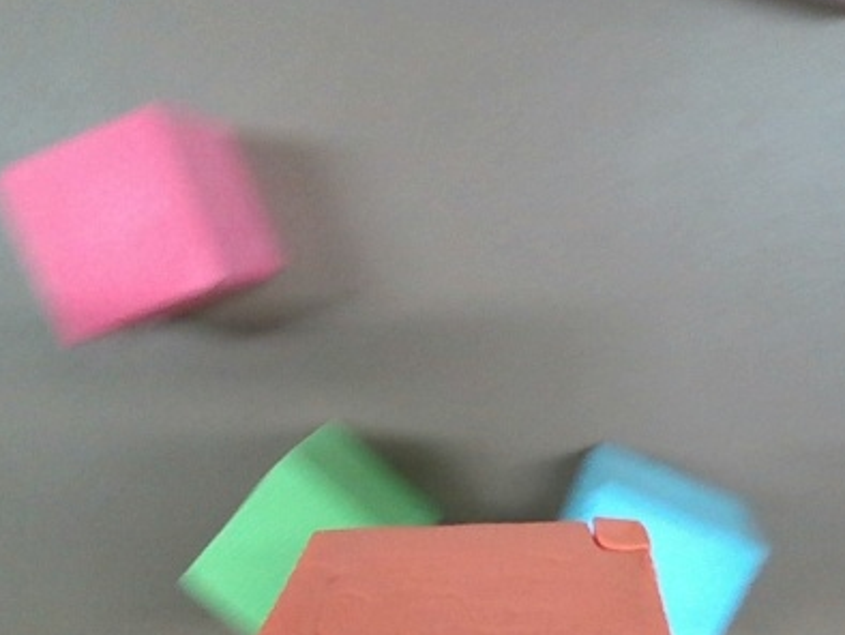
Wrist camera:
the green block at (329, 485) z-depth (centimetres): 28.9
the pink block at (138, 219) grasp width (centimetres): 8.7
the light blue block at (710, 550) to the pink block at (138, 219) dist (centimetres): 21.9
